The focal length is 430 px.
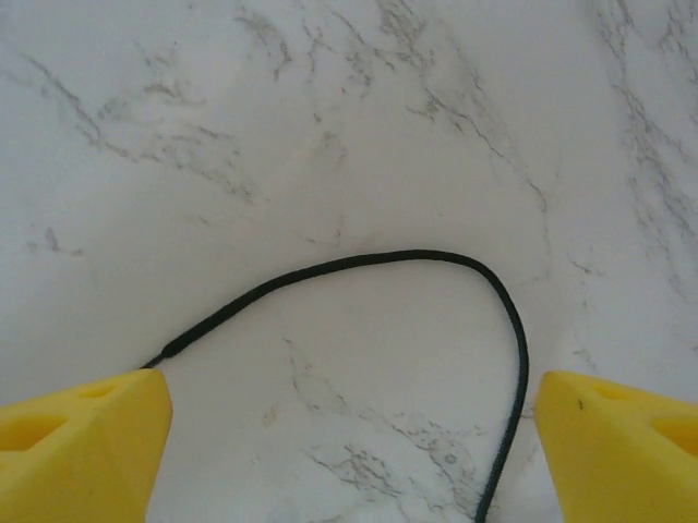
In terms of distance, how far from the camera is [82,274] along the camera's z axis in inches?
5.38

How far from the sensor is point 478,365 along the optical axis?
0.597 ft

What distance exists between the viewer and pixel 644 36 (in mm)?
218

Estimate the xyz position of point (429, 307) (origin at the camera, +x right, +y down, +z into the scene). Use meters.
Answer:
(0.033, 0.020, 0.175)

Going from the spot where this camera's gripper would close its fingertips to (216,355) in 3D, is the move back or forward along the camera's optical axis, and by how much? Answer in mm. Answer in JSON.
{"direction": "forward", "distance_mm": 54}

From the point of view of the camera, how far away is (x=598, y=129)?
0.207 m

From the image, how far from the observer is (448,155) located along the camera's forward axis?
7.10 inches

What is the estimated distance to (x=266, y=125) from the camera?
6.17 inches

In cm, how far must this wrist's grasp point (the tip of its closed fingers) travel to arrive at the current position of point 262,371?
6.7

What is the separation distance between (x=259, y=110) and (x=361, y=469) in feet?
0.463

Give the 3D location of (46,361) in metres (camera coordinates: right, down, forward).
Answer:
(-0.095, 0.032, 0.133)

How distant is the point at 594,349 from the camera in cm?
20.3

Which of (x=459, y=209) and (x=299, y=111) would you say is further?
(x=459, y=209)

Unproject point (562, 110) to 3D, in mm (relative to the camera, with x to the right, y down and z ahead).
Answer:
(102, -71, 200)

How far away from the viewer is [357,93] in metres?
0.168

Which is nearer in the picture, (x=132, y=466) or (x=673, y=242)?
(x=132, y=466)

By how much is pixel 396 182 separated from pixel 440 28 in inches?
2.79

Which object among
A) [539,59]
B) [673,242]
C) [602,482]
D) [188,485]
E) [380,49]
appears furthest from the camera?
[673,242]

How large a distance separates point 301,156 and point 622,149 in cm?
16.4

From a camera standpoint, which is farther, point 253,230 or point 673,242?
point 673,242

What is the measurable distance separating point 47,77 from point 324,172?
0.095 metres

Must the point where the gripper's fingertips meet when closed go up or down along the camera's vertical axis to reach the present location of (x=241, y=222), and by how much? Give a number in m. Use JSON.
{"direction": "up", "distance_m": 0.043}

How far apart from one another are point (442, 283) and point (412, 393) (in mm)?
46

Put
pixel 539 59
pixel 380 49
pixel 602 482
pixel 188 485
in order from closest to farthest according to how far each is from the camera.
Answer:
pixel 602 482, pixel 188 485, pixel 380 49, pixel 539 59

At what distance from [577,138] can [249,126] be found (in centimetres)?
15.4

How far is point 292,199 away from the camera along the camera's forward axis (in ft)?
0.521

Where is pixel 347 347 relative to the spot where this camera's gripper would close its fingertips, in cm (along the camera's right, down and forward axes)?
(-0.1, 0.4, 6.9)
